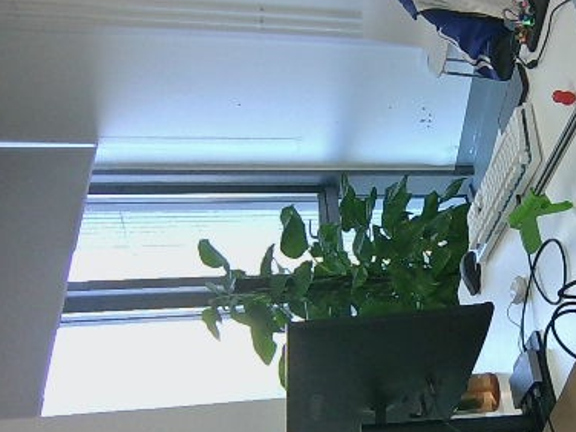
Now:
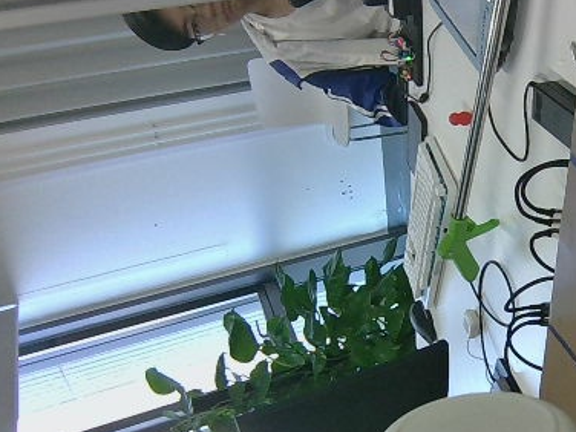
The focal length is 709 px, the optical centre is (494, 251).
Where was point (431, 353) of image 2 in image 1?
[475, 313]
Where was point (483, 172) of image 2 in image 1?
[571, 156]
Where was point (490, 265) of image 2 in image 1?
[552, 243]
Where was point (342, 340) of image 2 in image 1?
[386, 262]
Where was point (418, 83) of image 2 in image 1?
[531, 49]
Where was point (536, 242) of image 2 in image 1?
out of view
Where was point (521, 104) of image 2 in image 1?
out of view
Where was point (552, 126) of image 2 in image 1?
out of view
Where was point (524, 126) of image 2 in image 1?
out of view
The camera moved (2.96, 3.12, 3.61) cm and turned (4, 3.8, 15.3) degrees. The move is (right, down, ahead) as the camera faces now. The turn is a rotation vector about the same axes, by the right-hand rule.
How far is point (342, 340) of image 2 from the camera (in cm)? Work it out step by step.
Same point in image 1: (386, 262)
Lens distortion: small
Corrected for the turn = (386, 262) rotated by (-4, -3.8, -15.3) degrees = (351, 346)
Shift in x = 351 - 342 = 9 px, too small to triangulate
Depth by eye ≈ 302.2 cm
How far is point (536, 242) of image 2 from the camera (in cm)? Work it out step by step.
Same point in image 1: out of view, so can't triangulate
Depth by eye ≈ 94.5 cm
